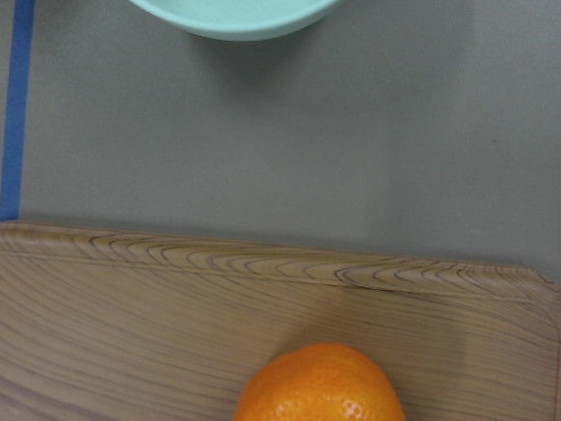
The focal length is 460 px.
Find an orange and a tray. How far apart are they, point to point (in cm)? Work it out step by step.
Orange: pixel (323, 381), depth ≈ 17.7 cm
Tray: pixel (115, 326), depth ≈ 21.1 cm
Gap across the image ≈ 9.4 cm
Depth gap = 21.1 - 17.7 = 3.4 cm
Distance = √(gap across the image² + depth gap²) = √(9.4² + 3.4²) = 10.0 cm
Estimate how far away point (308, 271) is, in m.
0.212
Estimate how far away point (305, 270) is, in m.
0.212
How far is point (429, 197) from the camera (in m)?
0.225
